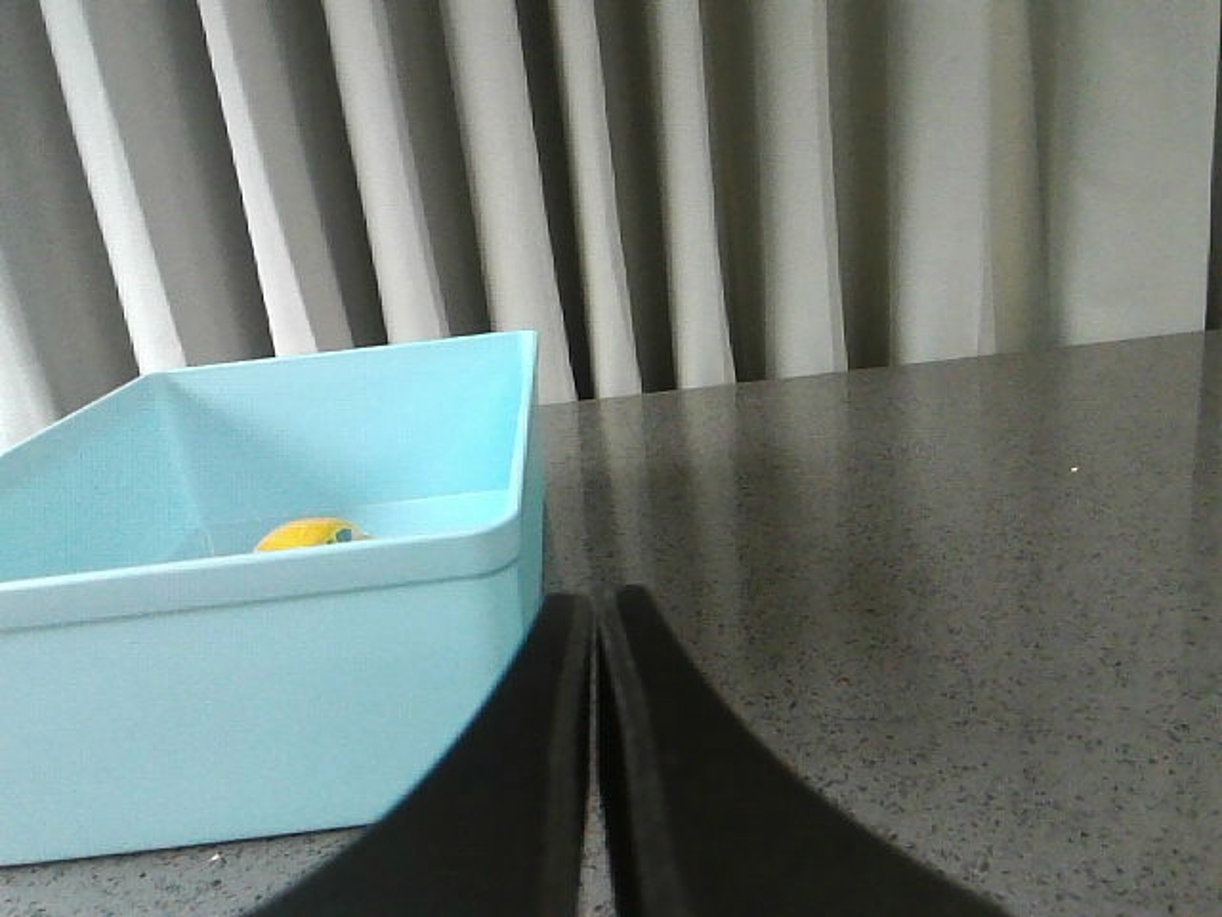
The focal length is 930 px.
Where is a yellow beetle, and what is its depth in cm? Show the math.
Pixel: (319, 530)
Edge pixels: (265, 536), (358, 527)
Span in the image = √((358 - 265)² + (536 - 527)²) = 93 px
Physical span ≈ 4.2 cm
Distance = focal length · physical span / span in the image = 930 · 4.2 / 93 = 42.0 cm
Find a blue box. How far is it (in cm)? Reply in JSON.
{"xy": [201, 688], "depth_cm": 27.8}
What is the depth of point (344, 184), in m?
0.764
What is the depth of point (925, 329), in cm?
76.3
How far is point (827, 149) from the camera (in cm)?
70.7
